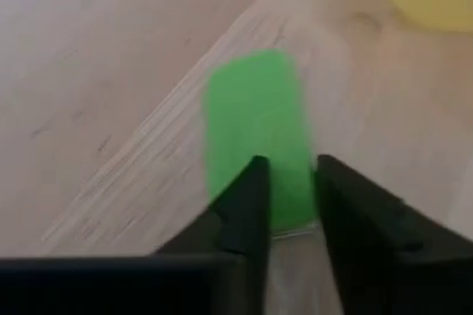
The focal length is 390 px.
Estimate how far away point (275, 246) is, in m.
0.095
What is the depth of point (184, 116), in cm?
11.1
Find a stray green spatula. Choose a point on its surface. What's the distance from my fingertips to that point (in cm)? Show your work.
Where the fingertips would meet: at (289, 170), depth ≈ 11.0 cm
Stray green spatula: at (253, 98), depth ≈ 11.2 cm
Forward = object depth - fingertip depth = 11.2 - 11.0 = 0.2 cm
Right of the fingertips ≈ -1.0 cm
Down from the fingertips ≈ -2.0 cm
Straight-line distance = √(forward² + right² + down²) = √(0.2² + (-1.0)² + (-2.0)²) = 2.2 cm
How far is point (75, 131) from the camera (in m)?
0.107
